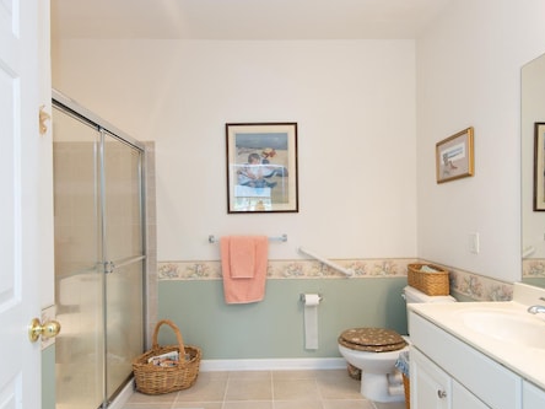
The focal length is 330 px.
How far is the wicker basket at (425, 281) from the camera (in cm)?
209.0
